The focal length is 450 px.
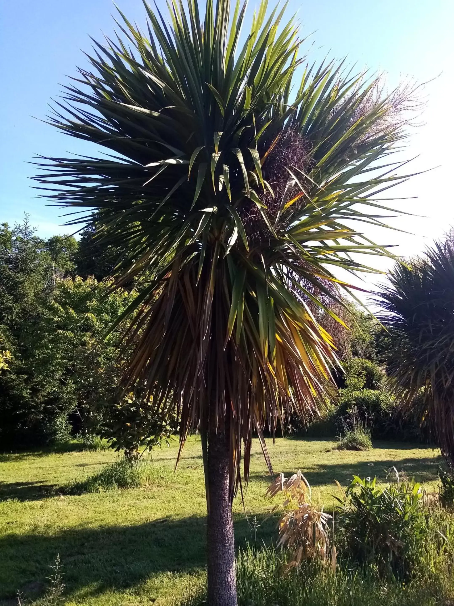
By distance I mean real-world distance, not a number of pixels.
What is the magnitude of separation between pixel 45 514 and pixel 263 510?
10.7 ft

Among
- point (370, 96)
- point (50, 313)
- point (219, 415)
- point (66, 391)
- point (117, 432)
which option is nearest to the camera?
point (219, 415)

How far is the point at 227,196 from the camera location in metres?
3.11

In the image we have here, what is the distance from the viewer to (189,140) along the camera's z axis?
318cm

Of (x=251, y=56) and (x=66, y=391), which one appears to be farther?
(x=66, y=391)

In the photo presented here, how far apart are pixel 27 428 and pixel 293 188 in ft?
51.6

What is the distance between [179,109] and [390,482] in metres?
7.08

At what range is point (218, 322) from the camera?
3.04 m

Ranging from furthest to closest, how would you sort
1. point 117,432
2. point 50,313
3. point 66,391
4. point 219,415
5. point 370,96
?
1. point 66,391
2. point 50,313
3. point 117,432
4. point 370,96
5. point 219,415

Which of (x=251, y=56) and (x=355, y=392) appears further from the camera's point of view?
(x=355, y=392)

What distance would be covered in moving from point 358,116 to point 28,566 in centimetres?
550

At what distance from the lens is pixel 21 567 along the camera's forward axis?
4.64 metres

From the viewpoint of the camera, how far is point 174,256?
320 cm

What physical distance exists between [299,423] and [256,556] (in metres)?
11.9

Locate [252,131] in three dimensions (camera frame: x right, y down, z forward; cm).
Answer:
(18, -125, 327)

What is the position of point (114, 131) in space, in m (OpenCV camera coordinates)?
(-0.82, -1.26, 3.30)

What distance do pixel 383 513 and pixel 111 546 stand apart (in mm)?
3172

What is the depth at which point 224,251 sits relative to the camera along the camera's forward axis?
312cm

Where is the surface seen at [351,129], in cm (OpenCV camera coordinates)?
(92, -128, 332)

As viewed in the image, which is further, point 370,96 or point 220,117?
point 370,96

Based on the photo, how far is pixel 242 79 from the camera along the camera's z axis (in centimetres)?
330

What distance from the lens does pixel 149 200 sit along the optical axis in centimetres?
327

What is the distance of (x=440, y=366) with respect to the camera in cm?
604
